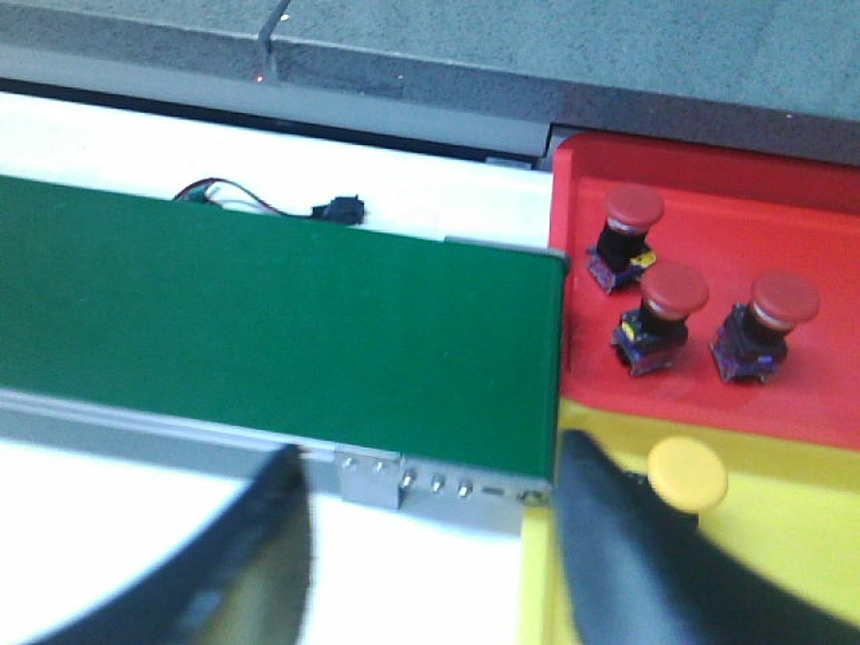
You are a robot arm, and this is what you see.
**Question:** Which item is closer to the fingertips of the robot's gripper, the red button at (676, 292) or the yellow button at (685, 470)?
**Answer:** yellow button

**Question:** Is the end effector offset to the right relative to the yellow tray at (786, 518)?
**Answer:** No

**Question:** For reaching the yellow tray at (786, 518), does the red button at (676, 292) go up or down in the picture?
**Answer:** down

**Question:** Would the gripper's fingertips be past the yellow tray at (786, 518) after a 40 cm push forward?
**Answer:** Yes

